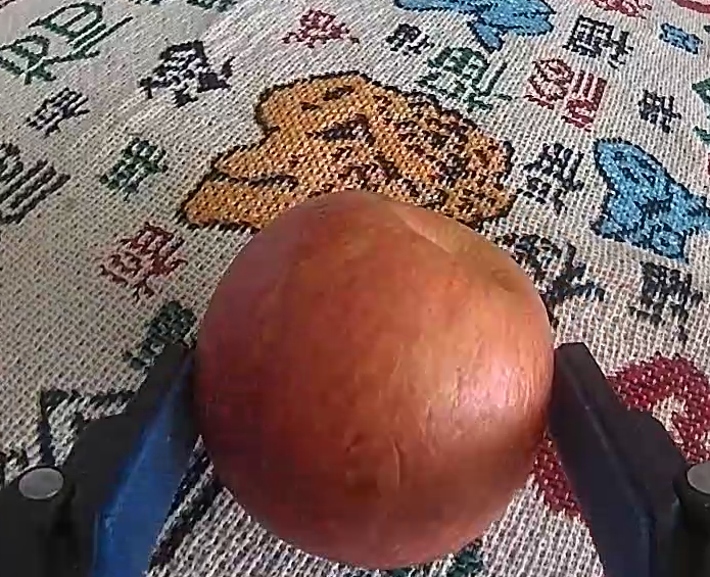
From where this photo was taken, how far away is the patterned tabletop at [464, 23]? Answer in centimetres.
25 centimeters.
What's the depth to the red apple at [374, 378]? Answer in centimetres.
8 centimeters.
Depth comparison between the surface at [75, 324] and the surface at [603, 246]: which is farther?
The surface at [603, 246].
Estimate, in the real 3D scene, the distance from the patterned tabletop at [464, 23] to the red apple at [374, 378]. Answer in centimetres.
21 centimeters.
i need the depth for the surface at [117, 518]
Answer in centimetres.
7 centimeters.
How far into the scene is the surface at [429, 145], counting from the camera? Answer in centimetres.
20 centimeters.
Please tell me the depth of the surface at [401, 410] as seen from the camera. Answer in centimetres.
8 centimeters.
